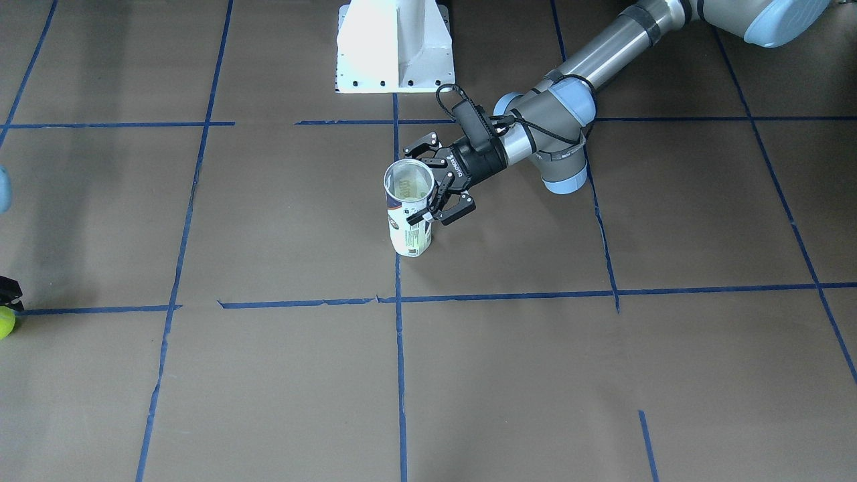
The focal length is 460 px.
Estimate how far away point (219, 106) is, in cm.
99.2
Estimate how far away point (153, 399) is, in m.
0.75
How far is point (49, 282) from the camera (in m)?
0.82
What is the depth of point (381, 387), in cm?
77.3
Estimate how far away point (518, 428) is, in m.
0.76
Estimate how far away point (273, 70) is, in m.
1.04
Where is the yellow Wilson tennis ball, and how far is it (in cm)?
(406, 187), 76.5 cm
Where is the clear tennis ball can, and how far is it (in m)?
(409, 183), 0.762 m
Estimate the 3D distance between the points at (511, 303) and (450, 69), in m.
0.56
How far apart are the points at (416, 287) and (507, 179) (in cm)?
30.4
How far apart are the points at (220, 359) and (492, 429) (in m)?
0.47
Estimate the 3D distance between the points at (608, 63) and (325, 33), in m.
0.65
